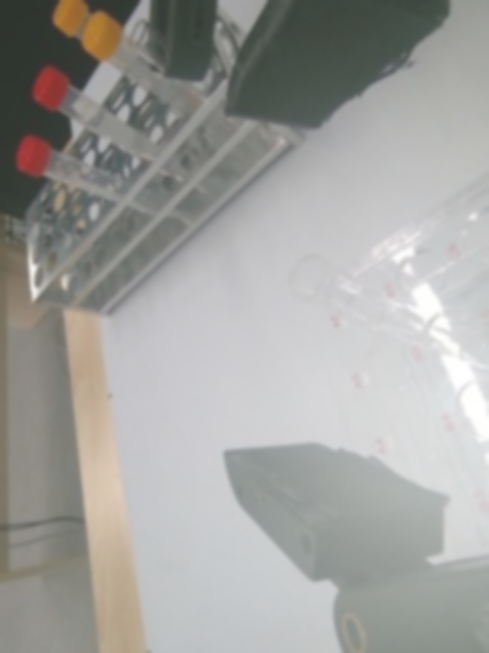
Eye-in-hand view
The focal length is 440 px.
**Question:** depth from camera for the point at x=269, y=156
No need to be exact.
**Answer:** 29 cm

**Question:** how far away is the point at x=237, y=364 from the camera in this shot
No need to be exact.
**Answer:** 30 cm

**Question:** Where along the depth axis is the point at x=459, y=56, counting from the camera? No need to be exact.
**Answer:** 23 cm

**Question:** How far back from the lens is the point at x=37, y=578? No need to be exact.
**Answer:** 182 cm

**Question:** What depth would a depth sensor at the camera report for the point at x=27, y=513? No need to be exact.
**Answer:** 194 cm

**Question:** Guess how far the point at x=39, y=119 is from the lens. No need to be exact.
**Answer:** 118 cm

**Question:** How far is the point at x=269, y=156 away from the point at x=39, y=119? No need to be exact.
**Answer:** 114 cm

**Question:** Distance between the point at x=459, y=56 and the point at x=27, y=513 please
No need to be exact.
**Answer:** 224 cm

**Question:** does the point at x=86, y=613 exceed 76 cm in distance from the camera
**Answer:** Yes

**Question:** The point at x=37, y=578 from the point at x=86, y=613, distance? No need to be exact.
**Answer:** 41 cm

